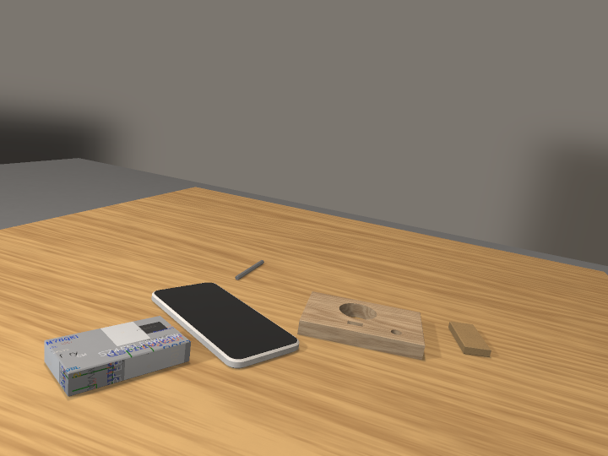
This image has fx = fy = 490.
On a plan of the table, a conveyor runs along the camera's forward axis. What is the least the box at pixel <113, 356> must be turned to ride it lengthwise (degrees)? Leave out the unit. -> 45
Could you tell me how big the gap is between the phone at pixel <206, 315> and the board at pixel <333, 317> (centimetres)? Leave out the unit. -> 1.5
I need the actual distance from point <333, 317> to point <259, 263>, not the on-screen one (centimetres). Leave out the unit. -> 18.3
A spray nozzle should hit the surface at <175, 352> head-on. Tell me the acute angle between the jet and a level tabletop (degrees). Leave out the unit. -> 0
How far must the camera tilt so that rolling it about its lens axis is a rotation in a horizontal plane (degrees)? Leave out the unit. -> 76
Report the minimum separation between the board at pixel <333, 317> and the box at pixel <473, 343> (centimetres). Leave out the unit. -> 3.4
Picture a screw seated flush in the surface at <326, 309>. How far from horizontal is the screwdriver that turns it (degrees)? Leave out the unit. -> 90
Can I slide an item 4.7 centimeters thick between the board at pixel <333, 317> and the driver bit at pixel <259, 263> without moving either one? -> yep
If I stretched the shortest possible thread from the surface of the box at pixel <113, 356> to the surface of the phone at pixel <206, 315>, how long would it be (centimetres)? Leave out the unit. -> 2.2
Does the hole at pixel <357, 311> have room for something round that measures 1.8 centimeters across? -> yep
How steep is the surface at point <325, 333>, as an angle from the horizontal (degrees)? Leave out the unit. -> 90
